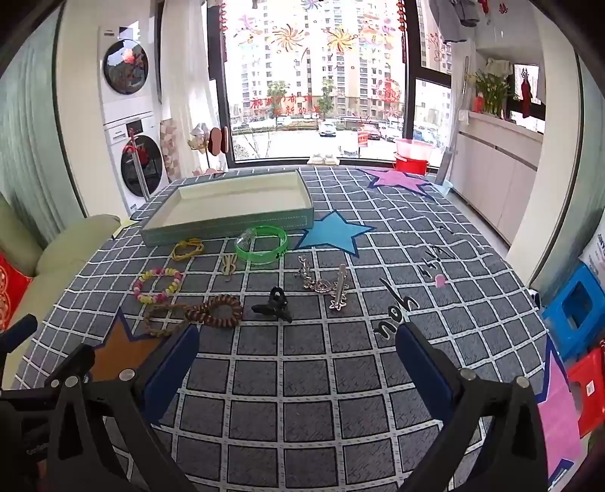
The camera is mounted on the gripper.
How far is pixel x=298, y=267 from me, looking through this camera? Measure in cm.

28.9 cm

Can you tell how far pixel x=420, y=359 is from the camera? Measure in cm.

7.7 cm

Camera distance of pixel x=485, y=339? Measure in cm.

17.7 cm

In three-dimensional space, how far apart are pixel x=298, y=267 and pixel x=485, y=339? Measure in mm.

242 mm

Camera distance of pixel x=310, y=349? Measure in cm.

19.8 cm

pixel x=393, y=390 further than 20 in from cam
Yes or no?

no

